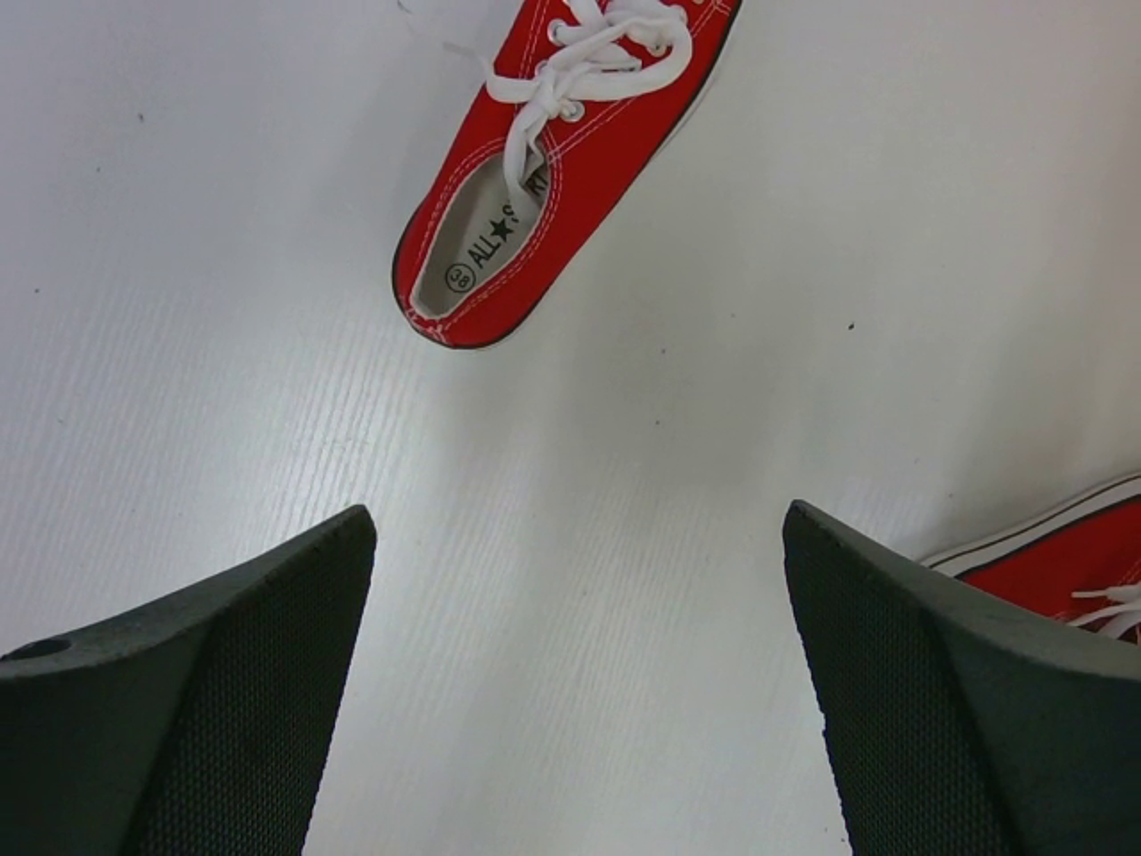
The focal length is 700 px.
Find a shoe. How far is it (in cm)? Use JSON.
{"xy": [596, 79], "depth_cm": 26.7}
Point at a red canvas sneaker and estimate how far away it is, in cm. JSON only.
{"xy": [1067, 566], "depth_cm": 34.1}
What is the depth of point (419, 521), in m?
0.33
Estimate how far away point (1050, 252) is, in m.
0.37
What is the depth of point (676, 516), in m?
0.35
